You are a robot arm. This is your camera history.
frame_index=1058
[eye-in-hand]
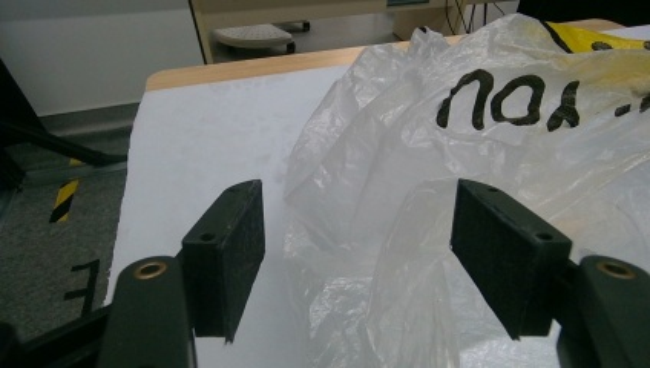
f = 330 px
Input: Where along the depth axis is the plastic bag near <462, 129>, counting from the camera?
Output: 188 mm.
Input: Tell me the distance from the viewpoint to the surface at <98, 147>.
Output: 1253 mm.
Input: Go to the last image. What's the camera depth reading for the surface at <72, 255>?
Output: 946 mm.
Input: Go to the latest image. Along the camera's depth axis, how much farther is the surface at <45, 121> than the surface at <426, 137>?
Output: 1087 mm.
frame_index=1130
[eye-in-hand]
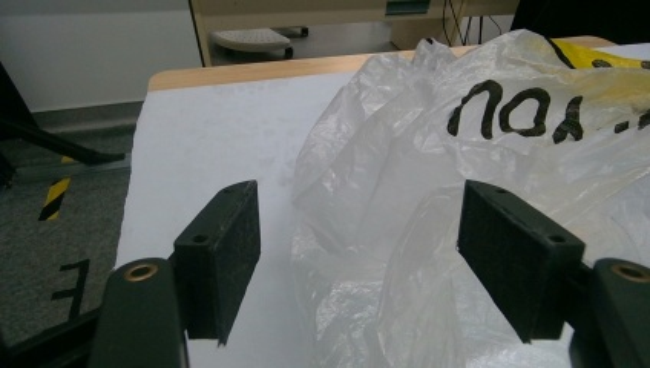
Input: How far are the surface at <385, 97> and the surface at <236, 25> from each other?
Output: 1272 mm.
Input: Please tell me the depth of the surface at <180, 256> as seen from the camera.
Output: 67 mm.
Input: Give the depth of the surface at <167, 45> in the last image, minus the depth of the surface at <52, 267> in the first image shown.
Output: 340 mm.
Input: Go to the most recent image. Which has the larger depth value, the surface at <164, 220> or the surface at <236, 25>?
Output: The surface at <236, 25>.
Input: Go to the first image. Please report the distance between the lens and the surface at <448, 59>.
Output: 187 mm.
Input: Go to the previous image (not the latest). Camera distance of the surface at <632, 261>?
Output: 207 mm.
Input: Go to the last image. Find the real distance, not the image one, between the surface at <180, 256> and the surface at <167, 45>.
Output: 1427 mm.
